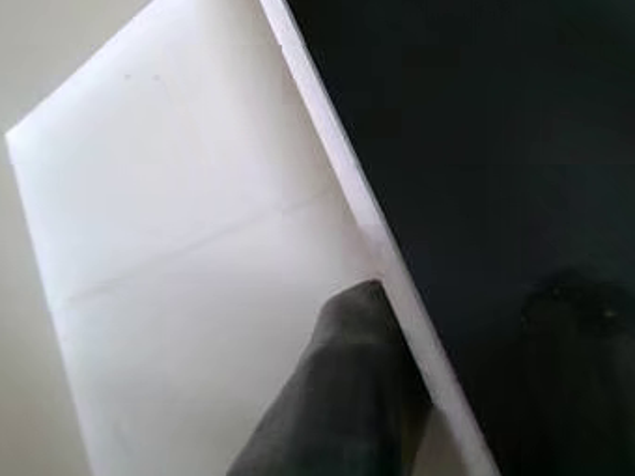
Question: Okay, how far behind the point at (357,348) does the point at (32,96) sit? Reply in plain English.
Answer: Taking the point at (357,348) as the reference, the point at (32,96) is farther away by 3.9 inches.

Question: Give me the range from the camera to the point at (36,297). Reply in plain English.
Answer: Seen from the camera, the point at (36,297) lies at a depth of 6.0 inches.

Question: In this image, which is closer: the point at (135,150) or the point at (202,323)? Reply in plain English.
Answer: In the comparison between the point at (135,150) and the point at (202,323), the closer to the camera is the point at (202,323).

